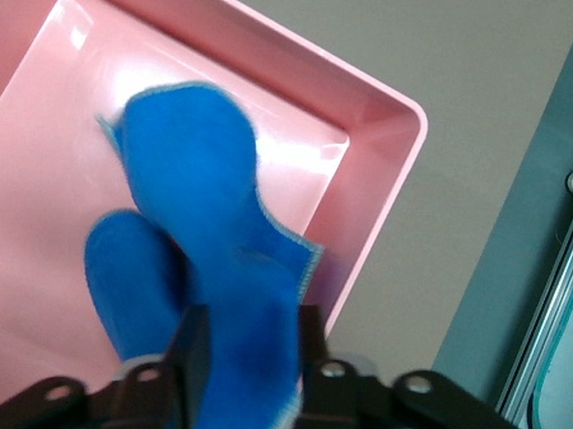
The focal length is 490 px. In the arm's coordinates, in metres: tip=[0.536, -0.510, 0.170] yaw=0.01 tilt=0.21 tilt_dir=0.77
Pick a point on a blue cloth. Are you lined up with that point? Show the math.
Blue cloth: pixel (203, 242)
Spot straight below the gripper: (249, 314)
Gap right in the picture: about -0.017 m
Gap up in the picture: about 0.017 m
Picture right, in the arm's axes = (cos(yaw), sin(yaw)) = (cos(0.01), sin(0.01)) = (1.000, 0.010)
Picture up, in the arm's axes = (-sin(yaw), cos(yaw)) = (-0.010, 1.000)
Move = gap right * picture right + gap up * picture up = -0.017 * (1.000, 0.010) + 0.017 * (-0.010, 1.000) = (-0.017, 0.017) m
New position = tip + move = (0.536, -0.510) + (-0.017, 0.017) = (0.519, -0.493) m
Distance to move = sqrt((-0.017)^2 + 0.017^2) = 0.024 m
Lined up (within 0.02 m)? 0.024 >= 0.02, so no
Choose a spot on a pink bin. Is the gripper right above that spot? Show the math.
Pink bin: pixel (47, 17)
Spot straight below the gripper: (249, 314)
Gap right in the picture: about -0.115 m
Gap up in the picture: about 0.153 m
Picture right, in the arm's axes = (cos(yaw), sin(yaw)) = (cos(0.01), sin(0.01)) = (1.000, 0.010)
Picture up, in the arm's axes = (-sin(yaw), cos(yaw)) = (-0.010, 1.000)
Move = gap right * picture right + gap up * picture up = -0.115 * (1.000, 0.010) + 0.153 * (-0.010, 1.000) = (-0.117, 0.152) m
New position = tip + move = (0.536, -0.510) + (-0.117, 0.152) = (0.419, -0.358) m
Distance to move = sqrt((-0.117)^2 + 0.152^2) = 0.192 m
Lined up (within 0.02 m)? 0.192 >= 0.02, so no
